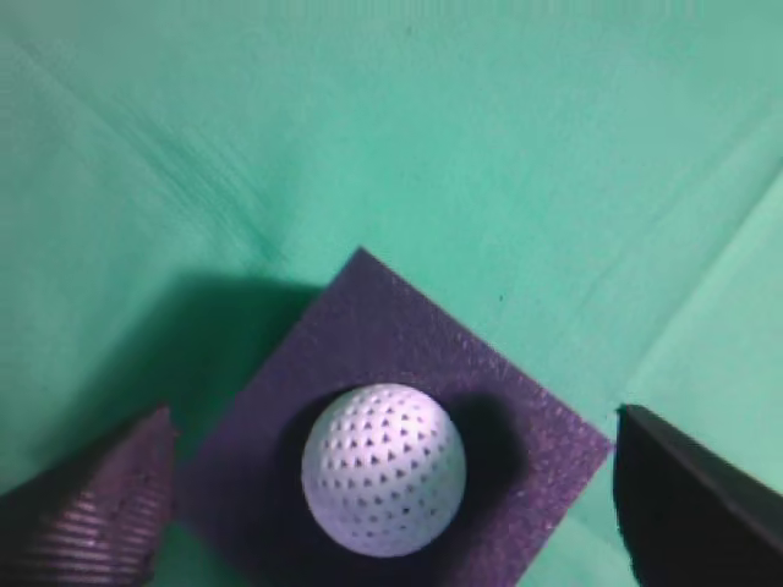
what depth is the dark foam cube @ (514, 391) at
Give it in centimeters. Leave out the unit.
15.5

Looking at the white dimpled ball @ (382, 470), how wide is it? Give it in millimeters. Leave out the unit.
40

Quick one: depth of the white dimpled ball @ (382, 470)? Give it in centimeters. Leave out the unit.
13.9

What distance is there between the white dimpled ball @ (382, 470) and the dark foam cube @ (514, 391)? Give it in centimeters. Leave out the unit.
4.0

